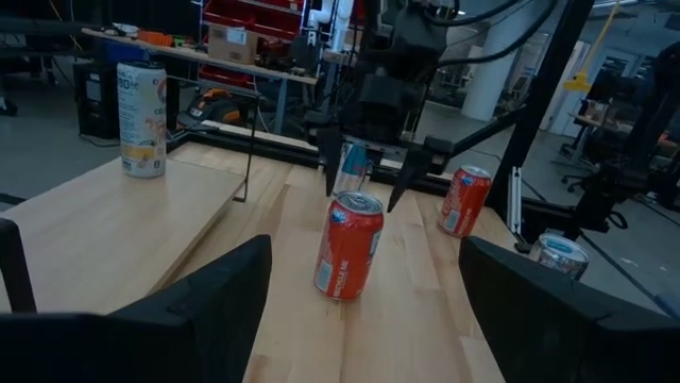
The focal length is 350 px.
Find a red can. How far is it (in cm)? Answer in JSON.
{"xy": [471, 182], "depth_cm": 58.7}
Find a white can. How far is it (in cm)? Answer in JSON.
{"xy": [142, 78], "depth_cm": 43.6}
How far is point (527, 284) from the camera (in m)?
0.077
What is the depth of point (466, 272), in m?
0.103
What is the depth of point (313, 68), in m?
3.147
